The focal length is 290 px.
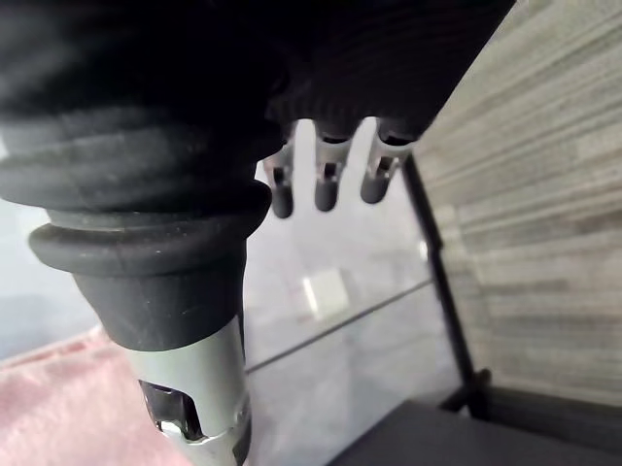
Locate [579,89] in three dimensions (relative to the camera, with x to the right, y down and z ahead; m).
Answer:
(0.416, -0.233, 0.426)

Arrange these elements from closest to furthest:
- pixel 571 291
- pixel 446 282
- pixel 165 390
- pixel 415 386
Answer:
pixel 165 390
pixel 571 291
pixel 415 386
pixel 446 282

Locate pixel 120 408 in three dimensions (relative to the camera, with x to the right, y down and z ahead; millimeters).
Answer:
(-186, 167, 297)

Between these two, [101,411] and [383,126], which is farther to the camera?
[101,411]

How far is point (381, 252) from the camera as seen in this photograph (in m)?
0.596

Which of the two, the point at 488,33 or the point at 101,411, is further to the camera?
the point at 101,411

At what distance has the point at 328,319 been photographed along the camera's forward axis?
1.657ft

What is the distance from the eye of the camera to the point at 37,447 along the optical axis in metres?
0.263

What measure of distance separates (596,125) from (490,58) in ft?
0.666

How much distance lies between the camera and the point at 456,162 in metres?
0.603

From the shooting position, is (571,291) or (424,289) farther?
(424,289)

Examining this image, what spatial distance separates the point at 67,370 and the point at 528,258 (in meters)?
0.714

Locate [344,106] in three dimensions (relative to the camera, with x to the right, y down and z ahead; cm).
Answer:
(1.3, -4.1, 8.7)

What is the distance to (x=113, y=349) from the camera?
0.314 meters

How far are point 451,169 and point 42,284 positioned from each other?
70.2 cm

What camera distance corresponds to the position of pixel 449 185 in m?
0.628

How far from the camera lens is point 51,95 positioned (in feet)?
0.125

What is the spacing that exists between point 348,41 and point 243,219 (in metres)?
0.044

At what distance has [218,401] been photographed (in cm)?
6.9

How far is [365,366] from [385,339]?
6.9 centimetres

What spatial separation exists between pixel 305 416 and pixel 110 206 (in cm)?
49.7

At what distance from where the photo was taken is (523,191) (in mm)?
522

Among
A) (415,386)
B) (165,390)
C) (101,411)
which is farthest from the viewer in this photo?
(415,386)
